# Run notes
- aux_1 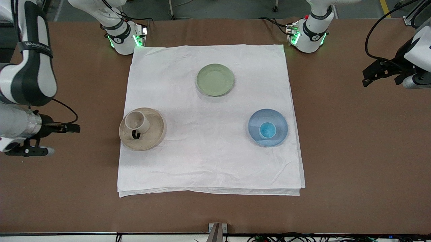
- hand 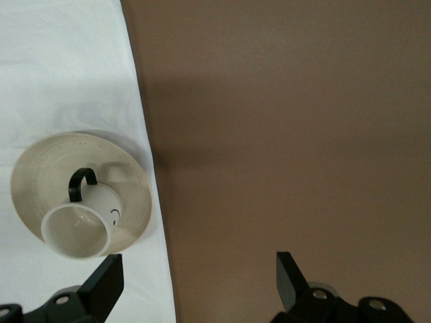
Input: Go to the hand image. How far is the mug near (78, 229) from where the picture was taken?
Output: 0.444 m
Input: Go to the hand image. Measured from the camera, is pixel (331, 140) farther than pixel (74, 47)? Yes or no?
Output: yes
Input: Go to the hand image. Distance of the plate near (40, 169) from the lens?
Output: 0.420 m
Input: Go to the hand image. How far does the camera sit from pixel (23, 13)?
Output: 0.353 m
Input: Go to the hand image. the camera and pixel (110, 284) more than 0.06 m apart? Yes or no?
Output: yes
